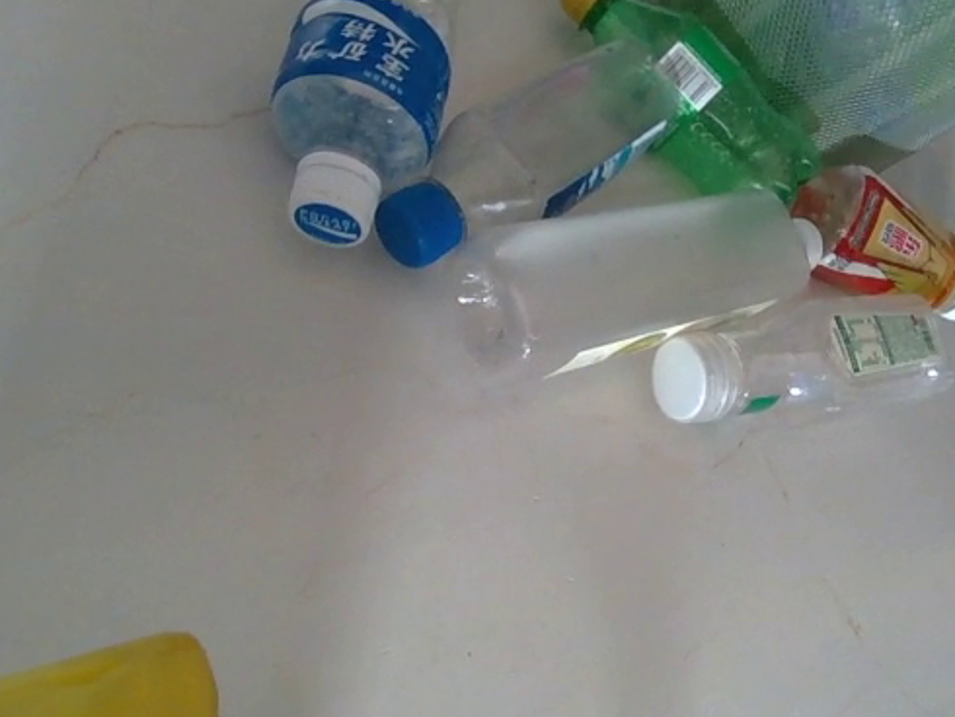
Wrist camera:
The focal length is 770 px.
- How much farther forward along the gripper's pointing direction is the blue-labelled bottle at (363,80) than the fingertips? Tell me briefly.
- Looks like 22.4 centimetres.
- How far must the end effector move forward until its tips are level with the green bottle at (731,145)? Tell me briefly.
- 33.8 centimetres ahead.
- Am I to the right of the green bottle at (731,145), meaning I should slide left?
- Nope.
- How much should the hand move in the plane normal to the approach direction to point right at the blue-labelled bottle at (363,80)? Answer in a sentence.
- Move the gripper 7.9 centimetres left and 5.2 centimetres up.
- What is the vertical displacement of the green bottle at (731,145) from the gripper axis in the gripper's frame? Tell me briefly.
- Roughly 1.4 centimetres up.
